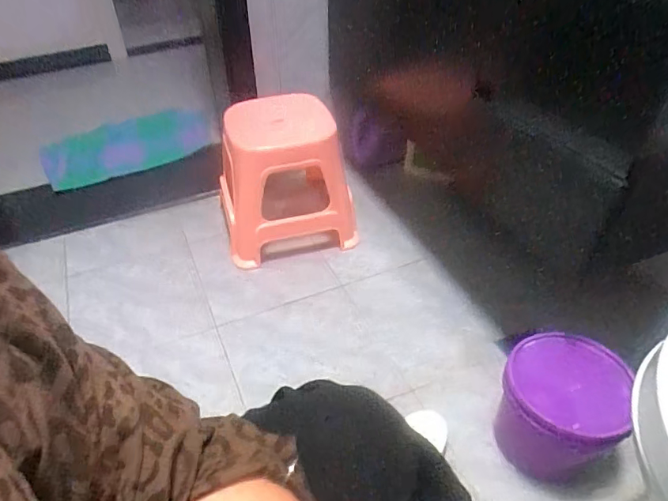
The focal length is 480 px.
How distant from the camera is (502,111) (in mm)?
1039

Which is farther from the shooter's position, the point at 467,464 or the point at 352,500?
the point at 467,464

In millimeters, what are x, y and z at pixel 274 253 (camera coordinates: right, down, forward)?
(-144, 6, 1156)

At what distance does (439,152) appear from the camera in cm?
124.1

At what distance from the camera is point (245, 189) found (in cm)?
108.1

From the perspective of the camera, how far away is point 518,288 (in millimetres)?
1144

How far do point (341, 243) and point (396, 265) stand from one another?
0.466ft

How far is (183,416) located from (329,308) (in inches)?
31.06

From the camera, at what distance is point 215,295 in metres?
1.123

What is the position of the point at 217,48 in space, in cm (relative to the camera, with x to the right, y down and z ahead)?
(-33.4, -58.0, 136.5)

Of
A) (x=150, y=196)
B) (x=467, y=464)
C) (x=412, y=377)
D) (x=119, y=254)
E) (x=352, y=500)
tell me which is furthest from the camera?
(x=150, y=196)

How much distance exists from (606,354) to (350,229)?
591 millimetres

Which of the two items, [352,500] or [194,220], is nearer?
[352,500]

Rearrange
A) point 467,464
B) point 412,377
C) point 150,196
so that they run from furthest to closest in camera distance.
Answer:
point 150,196 → point 412,377 → point 467,464

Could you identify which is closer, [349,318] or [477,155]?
[349,318]

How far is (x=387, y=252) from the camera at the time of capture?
1207mm

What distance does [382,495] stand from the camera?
1.417ft

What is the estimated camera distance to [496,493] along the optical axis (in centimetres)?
80.5

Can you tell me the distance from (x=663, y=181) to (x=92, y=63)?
208.7cm

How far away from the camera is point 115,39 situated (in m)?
2.050

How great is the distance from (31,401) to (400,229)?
1.121 meters

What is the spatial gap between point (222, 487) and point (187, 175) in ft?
4.187

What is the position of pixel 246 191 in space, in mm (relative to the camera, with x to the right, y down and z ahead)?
(-200, -134, 1083)
